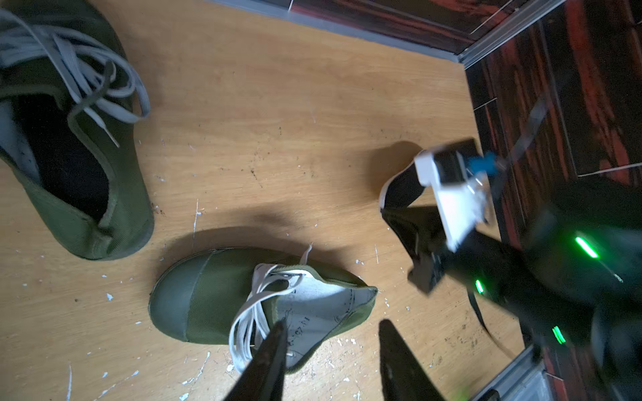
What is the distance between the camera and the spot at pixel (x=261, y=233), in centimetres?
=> The depth is 31.3 centimetres.
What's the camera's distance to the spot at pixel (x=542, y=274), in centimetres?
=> 16.2 centimetres from the camera.
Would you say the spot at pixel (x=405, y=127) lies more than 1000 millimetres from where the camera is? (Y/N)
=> N
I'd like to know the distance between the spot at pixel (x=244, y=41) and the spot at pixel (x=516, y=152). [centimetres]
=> 64.8 centimetres or so.
